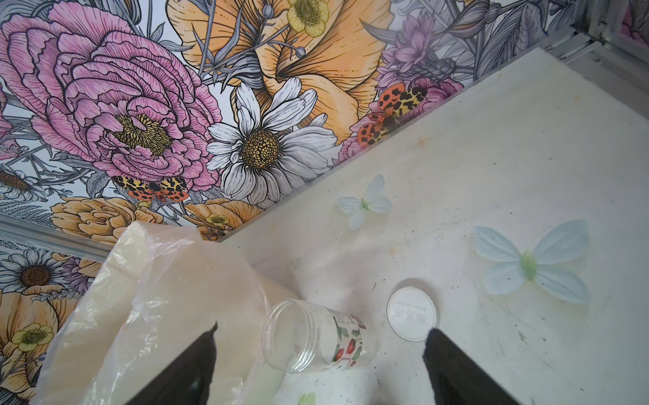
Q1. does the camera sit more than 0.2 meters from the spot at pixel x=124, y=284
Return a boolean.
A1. True

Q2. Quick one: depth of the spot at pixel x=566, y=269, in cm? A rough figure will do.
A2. About 25 centimeters

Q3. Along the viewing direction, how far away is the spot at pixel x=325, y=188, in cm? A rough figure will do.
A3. About 52 centimeters

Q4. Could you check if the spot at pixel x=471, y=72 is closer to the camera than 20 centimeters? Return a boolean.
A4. False

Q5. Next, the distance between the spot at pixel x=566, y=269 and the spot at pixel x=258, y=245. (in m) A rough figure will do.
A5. About 0.54 meters

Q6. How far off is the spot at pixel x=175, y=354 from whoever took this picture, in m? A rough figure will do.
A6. About 0.21 meters

